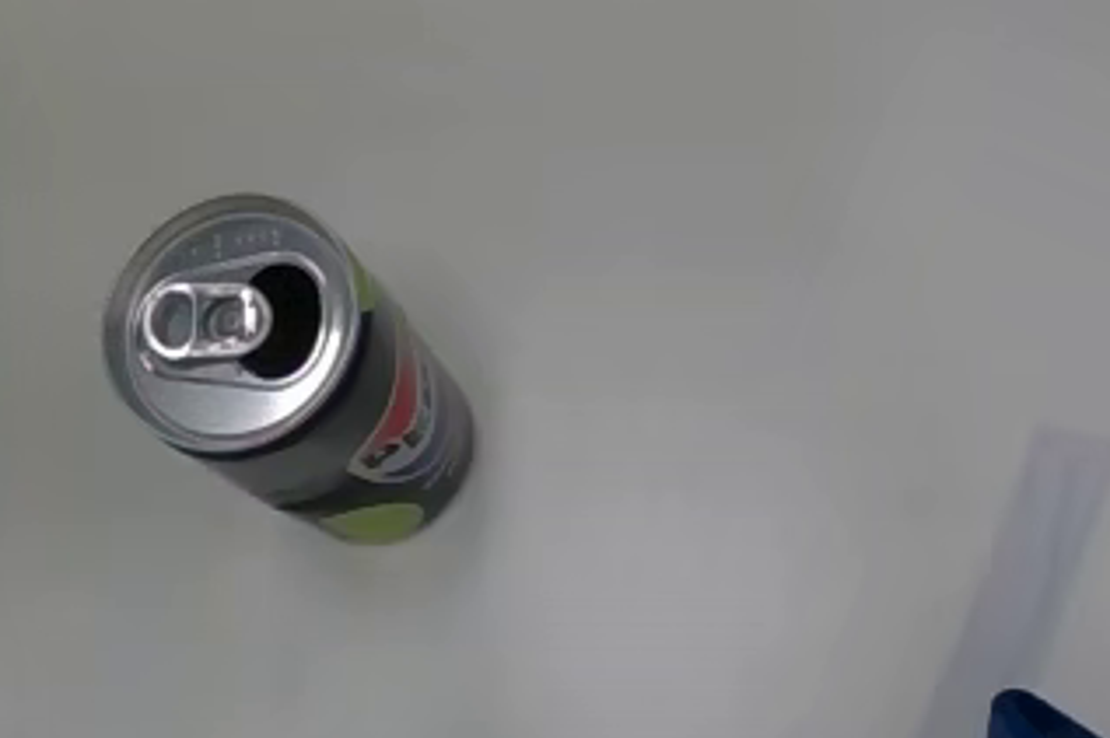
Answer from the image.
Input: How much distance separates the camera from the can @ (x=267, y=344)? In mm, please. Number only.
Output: 262
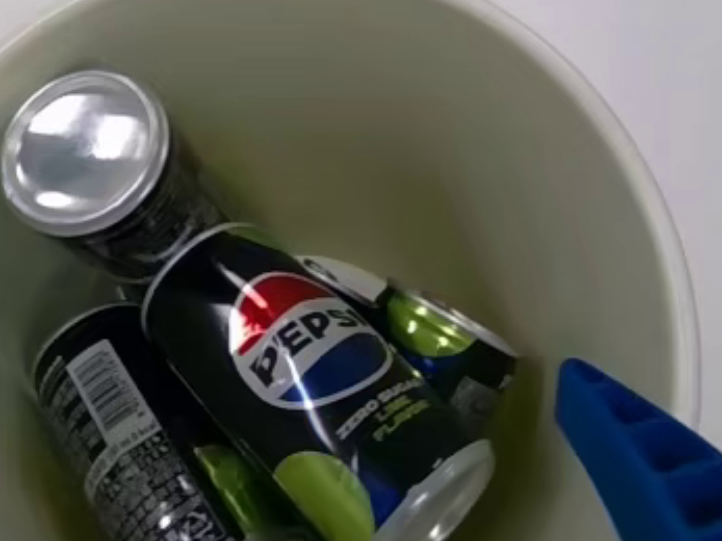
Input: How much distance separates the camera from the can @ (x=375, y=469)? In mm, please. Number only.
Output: 206
